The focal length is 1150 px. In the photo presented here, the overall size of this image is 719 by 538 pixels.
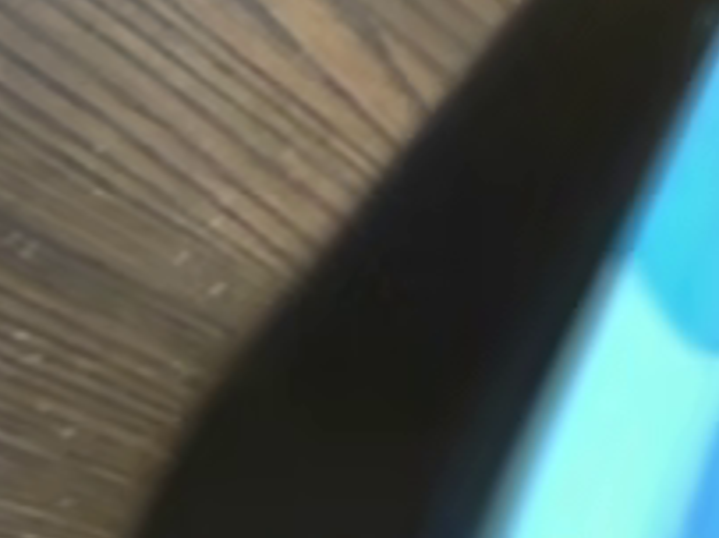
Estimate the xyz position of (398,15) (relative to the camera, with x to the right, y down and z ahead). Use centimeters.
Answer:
(0.9, -5.6, 25.8)

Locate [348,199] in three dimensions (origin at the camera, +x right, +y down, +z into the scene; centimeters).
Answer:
(-0.1, -1.6, 27.5)

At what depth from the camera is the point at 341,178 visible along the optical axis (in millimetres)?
271

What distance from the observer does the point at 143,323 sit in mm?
261

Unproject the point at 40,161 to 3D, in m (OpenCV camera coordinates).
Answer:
(-0.057, -0.020, 0.233)

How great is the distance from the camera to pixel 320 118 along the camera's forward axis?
0.853ft

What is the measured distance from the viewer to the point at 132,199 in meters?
0.246

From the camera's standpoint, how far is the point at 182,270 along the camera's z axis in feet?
0.855

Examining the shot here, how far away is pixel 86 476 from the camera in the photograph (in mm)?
272

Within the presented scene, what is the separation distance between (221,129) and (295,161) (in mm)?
20

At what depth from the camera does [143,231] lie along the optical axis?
0.251m

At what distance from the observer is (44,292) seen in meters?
0.245

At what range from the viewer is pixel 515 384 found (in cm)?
4.6
